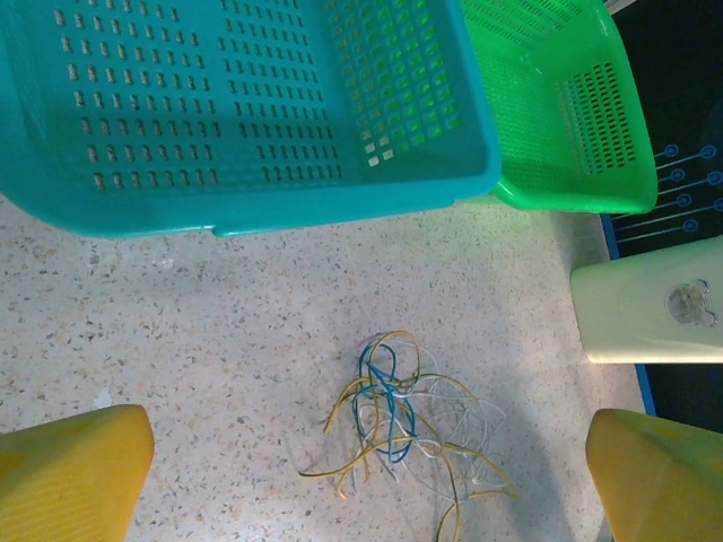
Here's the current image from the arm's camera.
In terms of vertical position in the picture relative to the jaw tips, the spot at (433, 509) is further down.
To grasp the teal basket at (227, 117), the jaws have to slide left.
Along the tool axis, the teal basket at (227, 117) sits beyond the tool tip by 22.5 cm.
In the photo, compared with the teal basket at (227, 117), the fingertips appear lower.
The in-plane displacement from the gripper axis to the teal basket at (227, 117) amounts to 9.1 cm to the left and 3.2 cm up.
